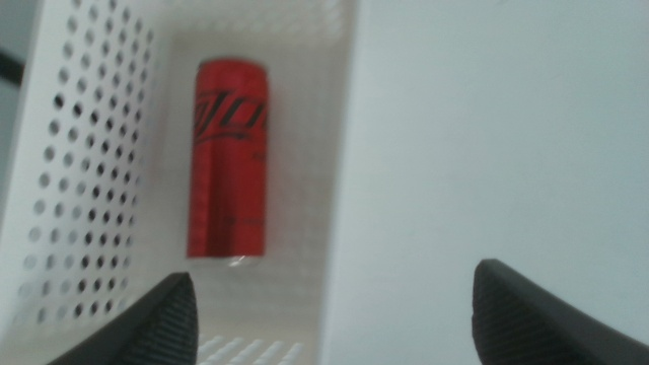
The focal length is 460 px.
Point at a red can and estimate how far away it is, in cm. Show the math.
Location: (229, 157)
Edges: (225, 257), (232, 58)
Span in pixels = √((232 − 225)² + (257 − 58)²) = 199 px
Actual span ≈ 13.5 cm
Depth = focal length × actual span / span in pixels = 460 × 13.5 / 199 = 31.2 cm
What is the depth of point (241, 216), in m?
0.308
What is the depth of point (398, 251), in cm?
34.5
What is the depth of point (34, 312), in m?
0.252
